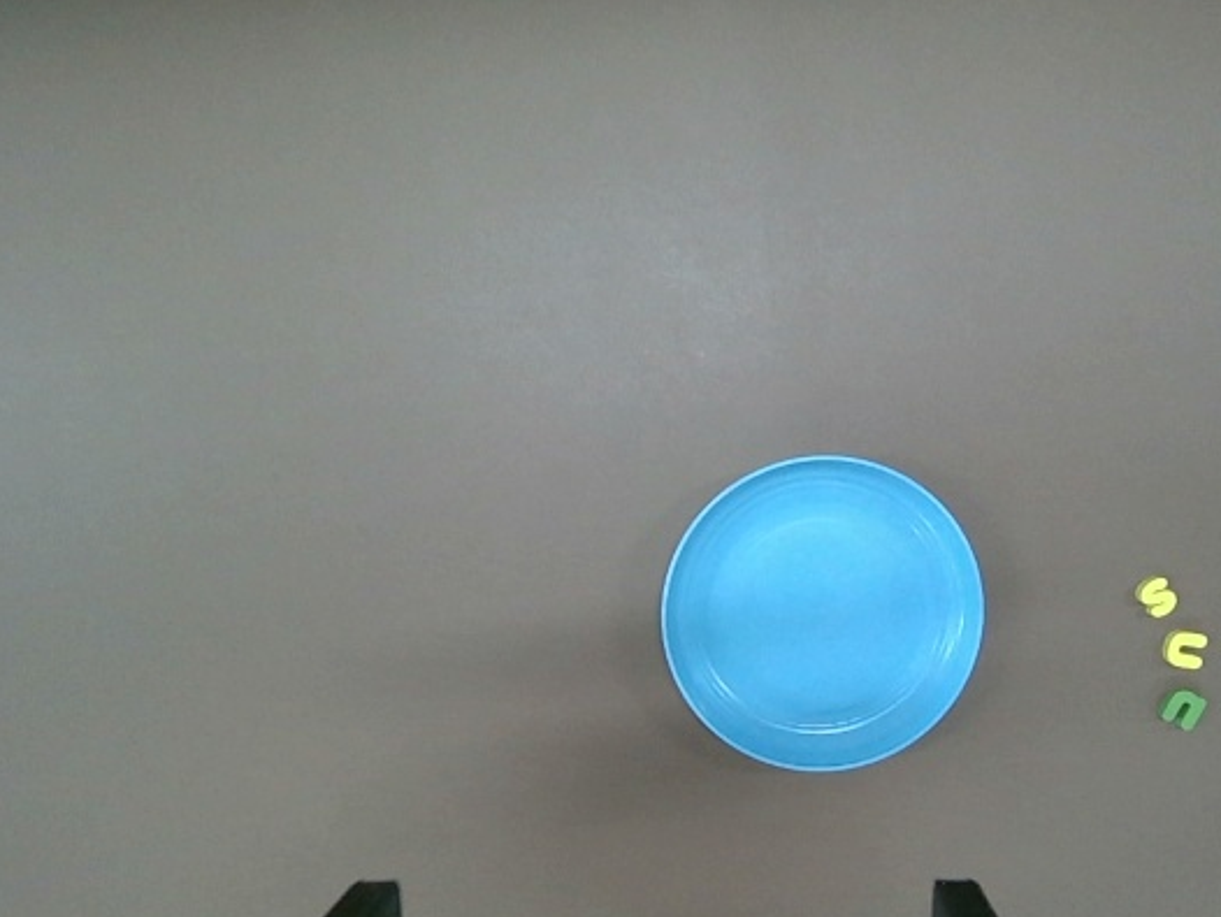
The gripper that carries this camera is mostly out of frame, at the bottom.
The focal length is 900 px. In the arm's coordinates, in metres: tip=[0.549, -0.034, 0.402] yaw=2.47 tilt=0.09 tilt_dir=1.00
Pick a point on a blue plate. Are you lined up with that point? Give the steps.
Blue plate: pixel (825, 614)
Where the gripper would land: (704, 549)
Error right in the image ≈ 0.075 m
Error up in the image ≈ -0.044 m
Image right, in the arm's axes = (cos(yaw), sin(yaw)) = (cos(2.47), sin(2.47)) = (-0.783, 0.622)
Image up, in the arm's axes = (-sin(yaw), cos(yaw)) = (-0.622, -0.783)
Move = error right × image right + error up × image up = 0.075 × (-0.783, 0.622) + (-0.044) × (-0.622, -0.783) = (-0.031, 0.081) m
Target = tip + move = (0.549, -0.034) + (-0.031, 0.081) = (0.518, 0.047) m
Distance to move = √((-0.031)² + 0.081²) = 0.087 m
Lined up (within 0.02 m)? 0.087 ≥ 0.02, so no
